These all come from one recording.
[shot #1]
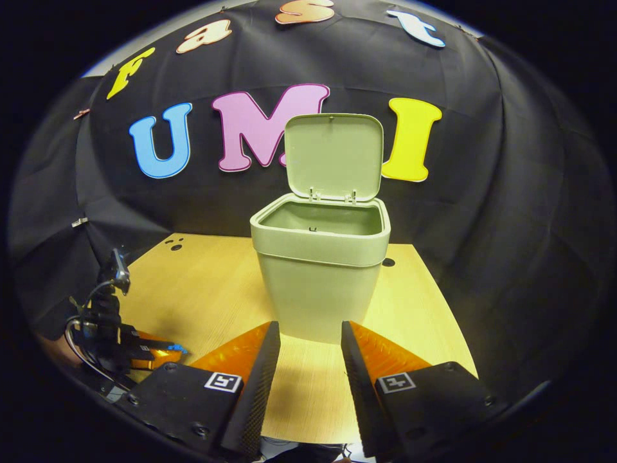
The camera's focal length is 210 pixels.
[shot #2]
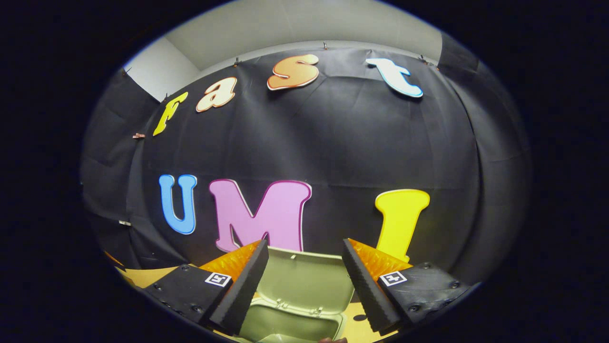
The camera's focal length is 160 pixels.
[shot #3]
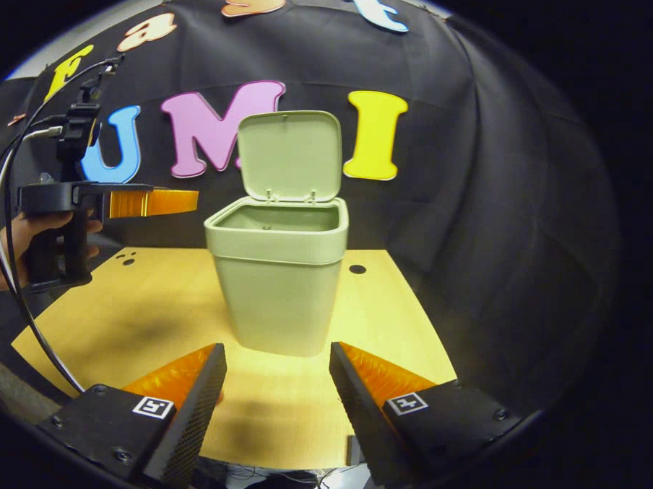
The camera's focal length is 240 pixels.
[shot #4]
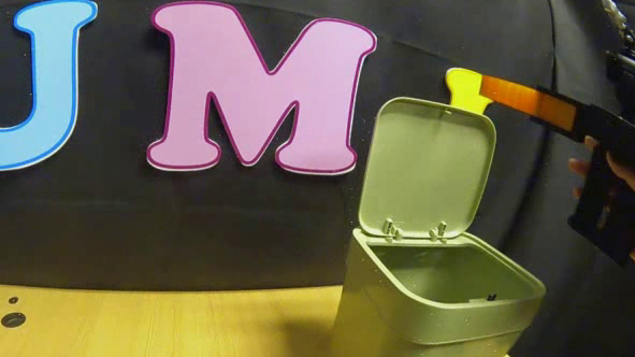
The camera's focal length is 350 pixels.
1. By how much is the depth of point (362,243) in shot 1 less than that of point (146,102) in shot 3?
16.6 cm.
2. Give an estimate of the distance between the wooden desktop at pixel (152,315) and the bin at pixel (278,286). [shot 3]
40.0 cm.
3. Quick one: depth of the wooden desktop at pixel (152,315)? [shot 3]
42.6 cm.
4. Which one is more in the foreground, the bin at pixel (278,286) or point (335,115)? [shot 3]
The bin at pixel (278,286).
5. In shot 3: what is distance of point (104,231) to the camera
66.3 cm.
